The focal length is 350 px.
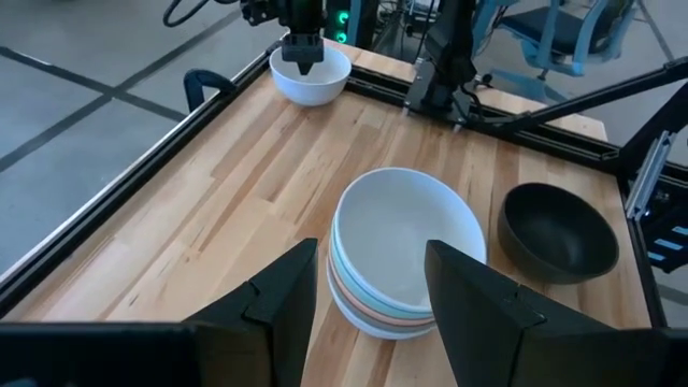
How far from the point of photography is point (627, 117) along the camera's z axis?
2.08 m

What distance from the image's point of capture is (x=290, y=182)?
552mm

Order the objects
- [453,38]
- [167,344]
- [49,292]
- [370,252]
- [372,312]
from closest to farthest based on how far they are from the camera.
[167,344]
[372,312]
[370,252]
[49,292]
[453,38]

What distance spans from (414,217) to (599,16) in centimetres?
218.8

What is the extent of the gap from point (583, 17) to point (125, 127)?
2.68 metres

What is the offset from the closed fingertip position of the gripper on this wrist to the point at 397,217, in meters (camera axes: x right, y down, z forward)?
(0.045, 0.004, 0.269)

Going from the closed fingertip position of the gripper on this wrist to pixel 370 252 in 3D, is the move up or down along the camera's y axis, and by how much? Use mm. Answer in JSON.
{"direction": "down", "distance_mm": 38}

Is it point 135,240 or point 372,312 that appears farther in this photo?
point 135,240

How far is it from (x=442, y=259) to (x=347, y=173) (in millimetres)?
494

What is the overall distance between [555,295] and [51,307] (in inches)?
24.69

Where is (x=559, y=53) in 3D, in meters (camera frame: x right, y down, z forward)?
(1.241, -0.834, 2.006)

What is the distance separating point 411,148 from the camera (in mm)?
644

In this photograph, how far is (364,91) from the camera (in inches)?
28.78

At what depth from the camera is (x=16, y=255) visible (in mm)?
1312

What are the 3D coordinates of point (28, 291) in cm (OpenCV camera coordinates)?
(-36.0, 10.8, 39.0)

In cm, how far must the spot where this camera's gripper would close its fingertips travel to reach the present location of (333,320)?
33.5

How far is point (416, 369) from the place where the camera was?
39.3 cm

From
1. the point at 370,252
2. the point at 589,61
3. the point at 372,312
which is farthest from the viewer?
the point at 589,61

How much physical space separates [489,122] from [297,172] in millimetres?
396

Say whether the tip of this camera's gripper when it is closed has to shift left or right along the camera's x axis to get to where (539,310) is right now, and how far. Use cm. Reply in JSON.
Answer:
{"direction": "right", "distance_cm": 2.6}

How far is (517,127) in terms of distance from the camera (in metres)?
0.67

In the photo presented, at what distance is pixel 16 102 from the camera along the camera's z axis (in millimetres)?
1844

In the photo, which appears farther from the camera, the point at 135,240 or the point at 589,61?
the point at 589,61

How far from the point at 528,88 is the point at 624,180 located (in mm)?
1758

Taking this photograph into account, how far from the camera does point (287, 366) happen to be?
0.224 feet

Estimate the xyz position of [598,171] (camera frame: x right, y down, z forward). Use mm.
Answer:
(493, -49, 675)
